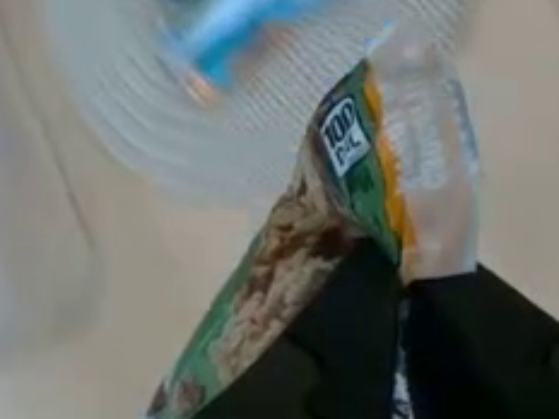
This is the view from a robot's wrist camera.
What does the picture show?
A black gripper holds a green snack bar wrapper above a pale surface, with a clear ridged plate and a blurry blue item behind it.
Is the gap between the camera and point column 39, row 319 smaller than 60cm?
Yes.
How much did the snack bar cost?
I can't tell its price from the photo.
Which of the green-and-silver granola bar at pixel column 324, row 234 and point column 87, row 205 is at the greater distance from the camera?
Point column 87, row 205.
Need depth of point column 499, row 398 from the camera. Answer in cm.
6.3cm.
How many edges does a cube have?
A cube has 12 edges.
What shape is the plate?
Round
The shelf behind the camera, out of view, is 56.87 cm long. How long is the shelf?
The shelf is 56.87 cm long.
